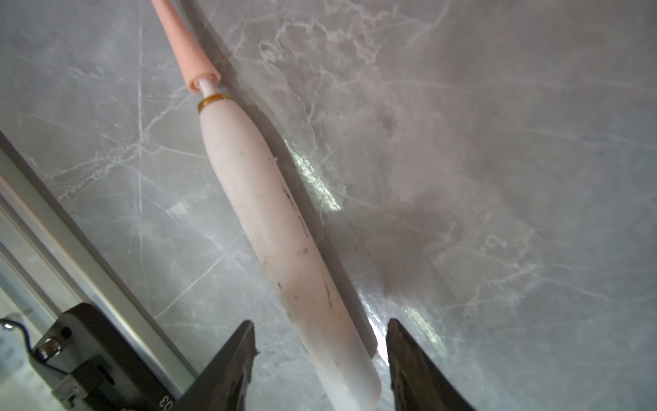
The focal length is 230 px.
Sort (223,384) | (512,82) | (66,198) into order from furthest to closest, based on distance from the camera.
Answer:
(66,198) > (512,82) > (223,384)

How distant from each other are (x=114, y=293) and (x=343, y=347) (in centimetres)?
14.7

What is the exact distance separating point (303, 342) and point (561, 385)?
116 mm

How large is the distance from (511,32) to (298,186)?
0.095 meters

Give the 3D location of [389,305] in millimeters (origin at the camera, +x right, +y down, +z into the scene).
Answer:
(33, 47, 110)

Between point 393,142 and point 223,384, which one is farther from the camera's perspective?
point 393,142

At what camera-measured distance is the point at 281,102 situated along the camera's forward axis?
0.100 meters

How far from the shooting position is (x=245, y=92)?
103mm

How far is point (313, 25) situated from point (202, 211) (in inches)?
3.77

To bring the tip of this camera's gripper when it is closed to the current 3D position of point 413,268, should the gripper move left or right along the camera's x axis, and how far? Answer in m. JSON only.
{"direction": "right", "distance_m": 0.042}

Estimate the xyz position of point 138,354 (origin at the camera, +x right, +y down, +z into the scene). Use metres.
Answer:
(-0.117, 0.092, 0.148)

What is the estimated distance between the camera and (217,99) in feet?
0.288

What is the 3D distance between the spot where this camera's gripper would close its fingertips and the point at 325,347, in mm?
7

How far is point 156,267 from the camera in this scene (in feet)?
0.433

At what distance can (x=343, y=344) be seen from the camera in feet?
0.322

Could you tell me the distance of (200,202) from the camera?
0.118 meters

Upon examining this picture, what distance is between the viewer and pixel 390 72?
0.090 metres

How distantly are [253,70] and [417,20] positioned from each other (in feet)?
0.222

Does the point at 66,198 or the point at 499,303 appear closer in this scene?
the point at 499,303

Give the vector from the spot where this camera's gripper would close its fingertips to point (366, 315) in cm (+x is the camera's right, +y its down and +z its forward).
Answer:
(2.2, 0.2, 1.8)

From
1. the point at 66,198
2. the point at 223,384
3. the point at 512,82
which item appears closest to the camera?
the point at 223,384

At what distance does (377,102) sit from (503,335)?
110 mm

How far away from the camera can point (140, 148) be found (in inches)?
4.67

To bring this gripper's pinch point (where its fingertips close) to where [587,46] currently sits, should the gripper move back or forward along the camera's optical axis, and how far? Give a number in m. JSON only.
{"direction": "back", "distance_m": 0.017}

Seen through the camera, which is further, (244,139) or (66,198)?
(66,198)

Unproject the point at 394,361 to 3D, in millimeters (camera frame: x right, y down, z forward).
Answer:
(28, 58, 88)

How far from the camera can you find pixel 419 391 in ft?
0.226
